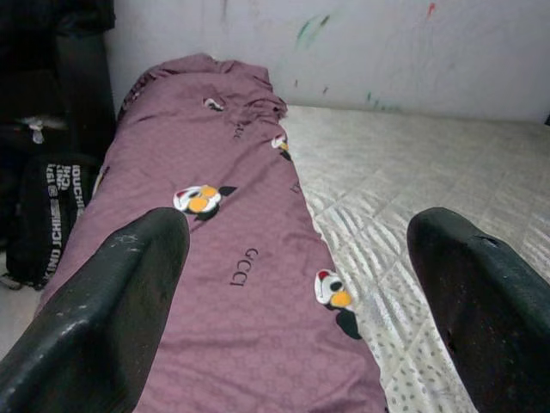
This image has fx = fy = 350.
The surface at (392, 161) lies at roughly 40.2 in from the camera.
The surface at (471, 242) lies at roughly 3.0 in from the camera.
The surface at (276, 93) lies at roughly 51.7 in from the camera.
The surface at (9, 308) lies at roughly 35.7 in from the camera.
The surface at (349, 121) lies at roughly 49.4 in from the camera.
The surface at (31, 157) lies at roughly 37.4 in from the camera.
